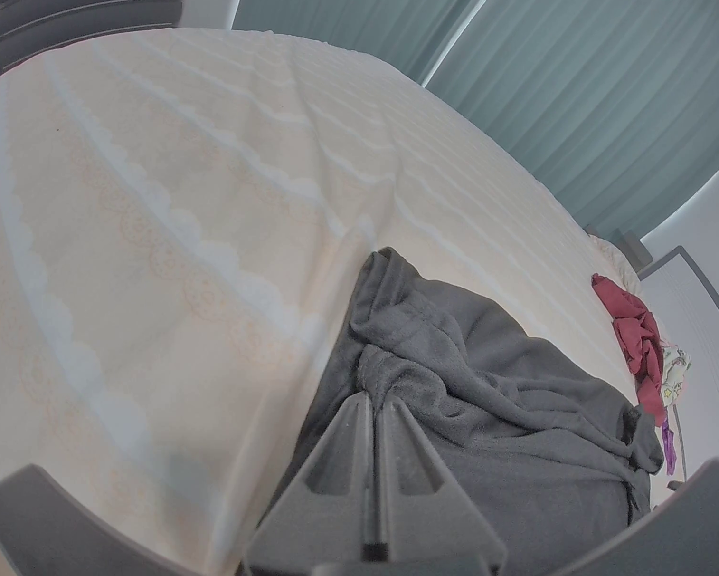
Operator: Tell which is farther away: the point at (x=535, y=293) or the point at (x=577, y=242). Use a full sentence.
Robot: When the point at (x=535, y=293) and the point at (x=577, y=242) are compared by camera distance, the farther is the point at (x=577, y=242).
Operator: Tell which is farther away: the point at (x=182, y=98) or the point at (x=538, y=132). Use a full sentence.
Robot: When the point at (x=182, y=98) and the point at (x=538, y=132) are compared by camera distance, the farther is the point at (x=538, y=132).
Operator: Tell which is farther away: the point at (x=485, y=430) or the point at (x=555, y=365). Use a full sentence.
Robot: When the point at (x=485, y=430) and the point at (x=555, y=365) are compared by camera distance, the farther is the point at (x=555, y=365).
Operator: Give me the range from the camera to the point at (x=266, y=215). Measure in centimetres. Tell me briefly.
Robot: The point at (x=266, y=215) is at a depth of 13.9 cm.
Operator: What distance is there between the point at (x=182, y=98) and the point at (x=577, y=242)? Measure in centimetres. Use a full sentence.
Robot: The direct distance between the point at (x=182, y=98) and the point at (x=577, y=242) works out to 103.2 cm.
